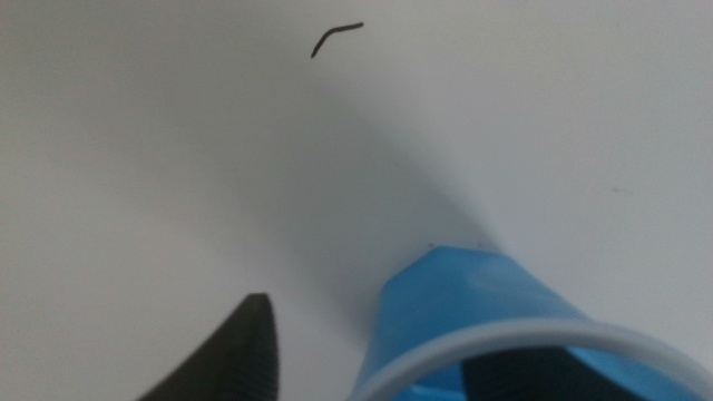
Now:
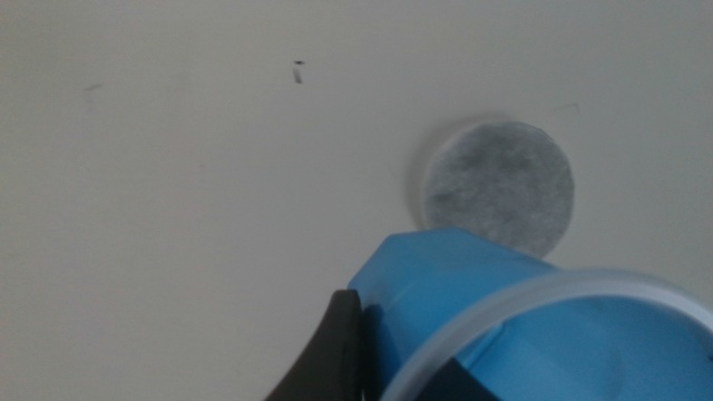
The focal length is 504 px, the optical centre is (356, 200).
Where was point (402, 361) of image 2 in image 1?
on the gripper
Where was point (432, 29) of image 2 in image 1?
out of view
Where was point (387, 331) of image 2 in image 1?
on the gripper
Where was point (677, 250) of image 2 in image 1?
out of view
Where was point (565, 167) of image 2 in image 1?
out of view
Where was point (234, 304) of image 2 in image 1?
out of view
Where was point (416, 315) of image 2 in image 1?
on the gripper
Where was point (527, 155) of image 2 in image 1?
out of view
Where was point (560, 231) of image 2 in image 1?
out of view
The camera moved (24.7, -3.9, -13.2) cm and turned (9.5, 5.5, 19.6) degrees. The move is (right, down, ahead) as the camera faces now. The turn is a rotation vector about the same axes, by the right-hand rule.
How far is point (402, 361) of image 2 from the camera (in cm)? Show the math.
In image 1: it moves with the camera, so can't triangulate
Depth by eye ≈ 9.6 cm
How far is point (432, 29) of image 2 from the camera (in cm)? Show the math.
In image 1: out of view, so can't triangulate
Depth by eye ≈ 29.6 cm
